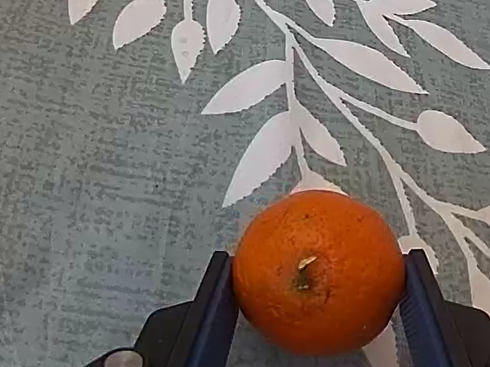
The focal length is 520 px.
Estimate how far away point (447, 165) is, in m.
0.183
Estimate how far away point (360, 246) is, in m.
0.105
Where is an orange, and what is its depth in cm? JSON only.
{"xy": [316, 270], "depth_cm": 10.1}
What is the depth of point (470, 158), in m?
0.189
